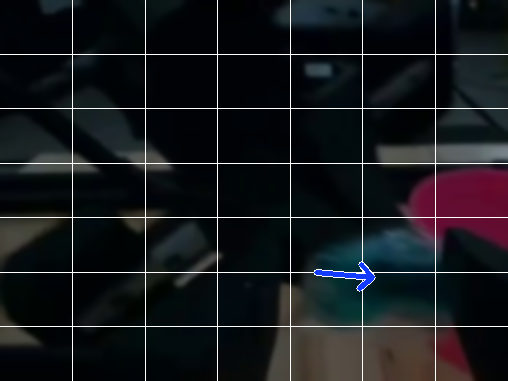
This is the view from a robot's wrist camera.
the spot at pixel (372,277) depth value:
13.0 cm
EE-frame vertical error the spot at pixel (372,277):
down: 1.8 cm
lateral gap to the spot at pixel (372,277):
right: 0.3 cm
